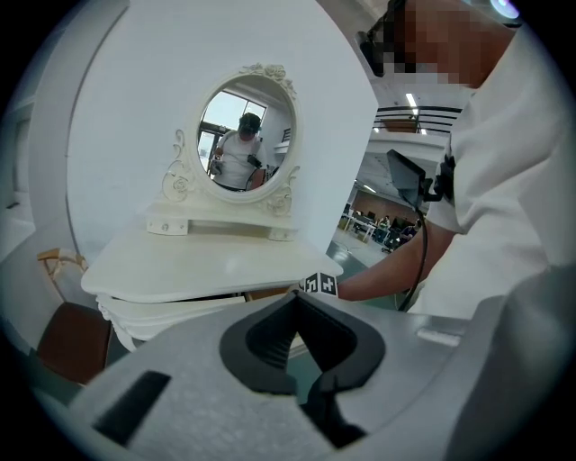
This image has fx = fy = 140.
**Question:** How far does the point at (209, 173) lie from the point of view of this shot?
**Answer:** approximately 0.545 metres

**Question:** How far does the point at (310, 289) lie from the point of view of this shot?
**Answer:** approximately 0.327 metres

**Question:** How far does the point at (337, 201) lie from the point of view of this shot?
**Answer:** approximately 1.063 metres

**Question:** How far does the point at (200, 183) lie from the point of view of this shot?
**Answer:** approximately 0.522 metres

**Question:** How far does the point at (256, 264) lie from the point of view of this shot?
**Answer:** approximately 0.502 metres

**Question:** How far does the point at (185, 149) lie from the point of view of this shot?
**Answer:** approximately 0.430 metres

